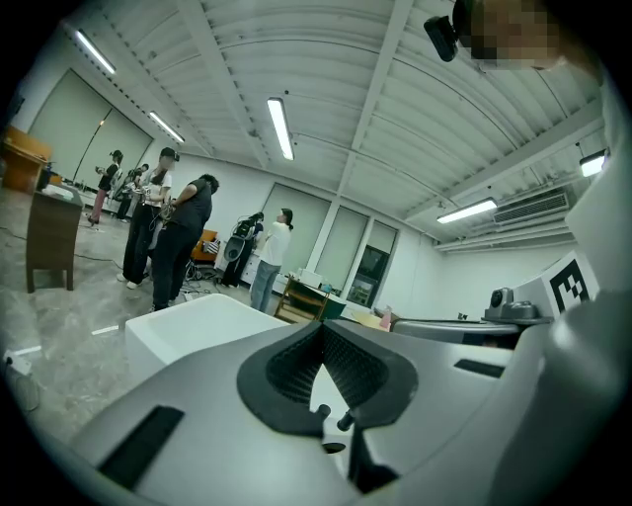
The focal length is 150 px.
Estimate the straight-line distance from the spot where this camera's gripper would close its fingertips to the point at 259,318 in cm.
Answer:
106.9

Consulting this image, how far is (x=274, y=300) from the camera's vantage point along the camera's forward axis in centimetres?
278.6

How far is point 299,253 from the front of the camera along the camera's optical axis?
3.44 m

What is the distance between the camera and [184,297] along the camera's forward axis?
55.83 inches

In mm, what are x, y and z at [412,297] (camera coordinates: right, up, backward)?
(2405, -1191, -3324)

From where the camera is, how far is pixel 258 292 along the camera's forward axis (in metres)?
1.80

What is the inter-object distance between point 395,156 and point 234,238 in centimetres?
292.7

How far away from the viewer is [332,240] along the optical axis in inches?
138.28

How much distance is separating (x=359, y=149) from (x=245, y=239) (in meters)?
2.41

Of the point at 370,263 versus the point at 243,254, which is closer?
the point at 243,254

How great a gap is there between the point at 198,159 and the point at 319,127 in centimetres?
387.9

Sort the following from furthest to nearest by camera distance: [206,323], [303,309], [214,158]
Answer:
[214,158] → [303,309] → [206,323]

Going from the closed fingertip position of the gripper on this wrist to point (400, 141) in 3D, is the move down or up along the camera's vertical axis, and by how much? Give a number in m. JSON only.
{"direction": "up", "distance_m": 1.483}

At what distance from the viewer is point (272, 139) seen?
236.8 cm

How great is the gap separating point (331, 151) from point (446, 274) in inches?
158.19

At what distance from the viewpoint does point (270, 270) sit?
6.021 feet

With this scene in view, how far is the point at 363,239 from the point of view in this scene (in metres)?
3.49

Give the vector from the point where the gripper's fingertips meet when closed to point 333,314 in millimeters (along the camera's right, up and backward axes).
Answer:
(272, -1075, -2401)

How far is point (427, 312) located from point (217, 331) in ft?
14.76

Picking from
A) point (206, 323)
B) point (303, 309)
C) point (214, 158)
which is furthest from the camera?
point (214, 158)

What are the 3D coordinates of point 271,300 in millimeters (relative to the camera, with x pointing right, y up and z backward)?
(-897, -966, -2736)

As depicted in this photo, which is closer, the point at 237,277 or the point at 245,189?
the point at 237,277

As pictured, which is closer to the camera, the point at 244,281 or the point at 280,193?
the point at 244,281

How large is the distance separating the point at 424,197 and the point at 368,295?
2513mm

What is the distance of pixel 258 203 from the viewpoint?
3.42 m

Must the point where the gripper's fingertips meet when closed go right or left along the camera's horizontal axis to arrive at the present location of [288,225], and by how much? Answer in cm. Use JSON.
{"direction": "left", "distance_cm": 39.0}

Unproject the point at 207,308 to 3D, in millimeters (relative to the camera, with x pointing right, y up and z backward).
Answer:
(-732, -386, -830)
